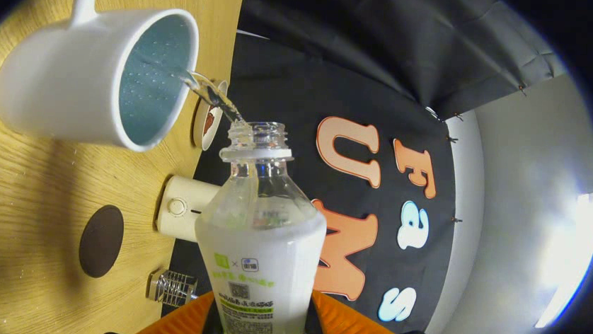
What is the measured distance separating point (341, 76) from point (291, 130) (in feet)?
1.605

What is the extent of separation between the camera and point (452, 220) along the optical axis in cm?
112.4

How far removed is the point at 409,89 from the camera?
1.212 m

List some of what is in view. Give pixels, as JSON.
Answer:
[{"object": "wooden table", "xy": [18, 228]}]

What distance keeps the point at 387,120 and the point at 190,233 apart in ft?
3.425

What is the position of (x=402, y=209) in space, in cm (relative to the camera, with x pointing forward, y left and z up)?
(91.2, -46.4, -19.5)

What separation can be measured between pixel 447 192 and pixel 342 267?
0.913m

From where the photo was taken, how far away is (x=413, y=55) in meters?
0.952

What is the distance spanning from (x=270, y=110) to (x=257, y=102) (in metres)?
0.056

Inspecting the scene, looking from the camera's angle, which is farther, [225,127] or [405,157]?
[405,157]

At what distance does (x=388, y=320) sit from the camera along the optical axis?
0.719 meters

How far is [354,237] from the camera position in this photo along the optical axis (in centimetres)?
75.2

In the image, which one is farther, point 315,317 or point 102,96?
point 315,317

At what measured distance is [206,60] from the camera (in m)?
0.398

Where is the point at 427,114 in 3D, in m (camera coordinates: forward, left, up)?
(1.355, -0.891, 0.424)

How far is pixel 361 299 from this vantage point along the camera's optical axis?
69.1 cm

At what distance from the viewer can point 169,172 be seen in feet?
1.174

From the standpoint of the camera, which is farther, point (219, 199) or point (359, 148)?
point (359, 148)
